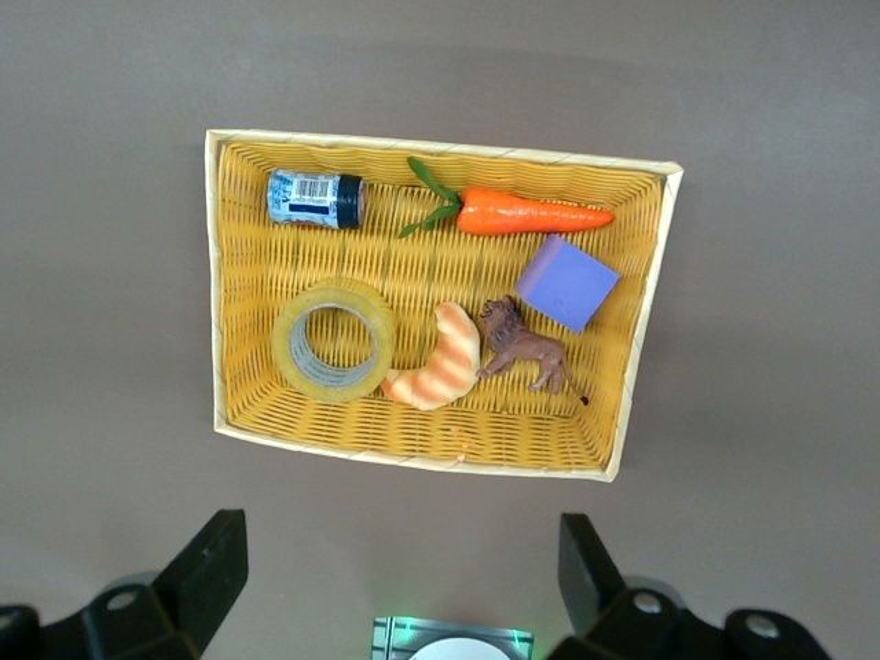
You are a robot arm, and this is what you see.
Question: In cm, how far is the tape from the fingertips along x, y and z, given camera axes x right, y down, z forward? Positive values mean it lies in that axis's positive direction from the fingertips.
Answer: -10.5, -1.3, 34.5

